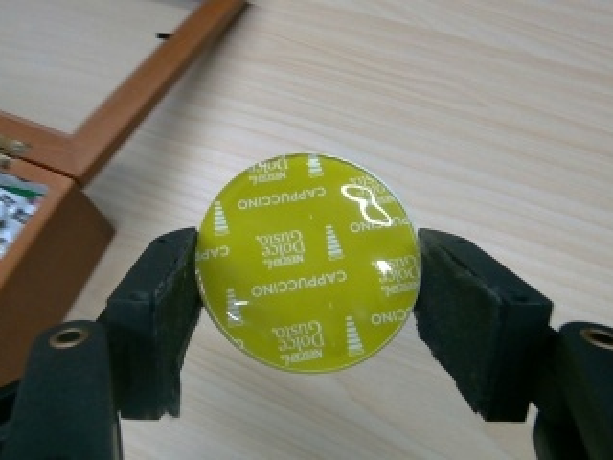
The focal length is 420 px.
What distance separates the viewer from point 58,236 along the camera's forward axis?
0.541 ft

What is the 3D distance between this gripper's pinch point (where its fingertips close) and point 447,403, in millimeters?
116

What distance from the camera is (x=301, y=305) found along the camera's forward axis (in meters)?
0.090

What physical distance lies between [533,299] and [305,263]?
0.141ft

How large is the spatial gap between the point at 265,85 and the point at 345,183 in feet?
0.603

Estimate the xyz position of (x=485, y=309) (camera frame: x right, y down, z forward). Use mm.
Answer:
(30, 14, 74)

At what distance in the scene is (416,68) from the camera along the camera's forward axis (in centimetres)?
26.8

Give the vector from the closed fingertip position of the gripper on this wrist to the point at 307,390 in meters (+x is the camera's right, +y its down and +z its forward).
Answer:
(0.002, 0.062, 0.071)

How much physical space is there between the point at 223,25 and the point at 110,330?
0.763ft

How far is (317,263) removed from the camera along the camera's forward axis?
0.302 feet

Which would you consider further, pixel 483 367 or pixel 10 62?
pixel 10 62

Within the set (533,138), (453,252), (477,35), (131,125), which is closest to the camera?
(453,252)

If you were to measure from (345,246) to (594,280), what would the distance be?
0.177m

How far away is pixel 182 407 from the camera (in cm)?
17.7

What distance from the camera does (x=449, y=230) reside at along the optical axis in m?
0.221

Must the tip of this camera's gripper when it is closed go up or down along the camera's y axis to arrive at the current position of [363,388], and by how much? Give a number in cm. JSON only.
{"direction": "down", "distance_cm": 6.1}

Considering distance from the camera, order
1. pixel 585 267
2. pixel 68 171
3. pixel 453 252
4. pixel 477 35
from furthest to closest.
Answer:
1. pixel 477 35
2. pixel 585 267
3. pixel 68 171
4. pixel 453 252

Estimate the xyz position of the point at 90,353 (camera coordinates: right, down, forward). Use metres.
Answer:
(-0.032, 0.018, 0.058)

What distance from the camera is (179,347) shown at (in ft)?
0.256

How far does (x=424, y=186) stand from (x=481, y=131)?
2.07 inches

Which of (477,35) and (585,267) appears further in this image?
(477,35)

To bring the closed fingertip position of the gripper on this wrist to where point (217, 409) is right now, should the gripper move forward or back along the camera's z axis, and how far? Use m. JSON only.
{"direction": "forward", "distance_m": 0.065}

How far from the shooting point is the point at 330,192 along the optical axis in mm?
95

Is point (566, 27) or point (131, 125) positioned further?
point (566, 27)

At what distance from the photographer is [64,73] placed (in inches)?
9.97

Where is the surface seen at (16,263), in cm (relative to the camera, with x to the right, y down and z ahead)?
(-10.9, 1.3, 14.7)

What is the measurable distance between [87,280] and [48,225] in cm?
4.8
